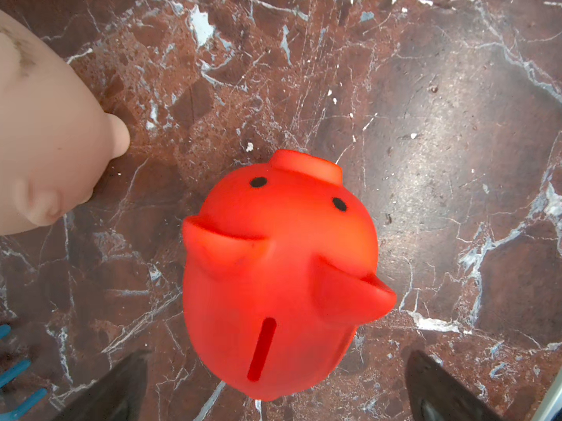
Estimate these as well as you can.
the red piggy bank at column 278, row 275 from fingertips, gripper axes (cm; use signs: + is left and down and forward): [0, -2, 2]
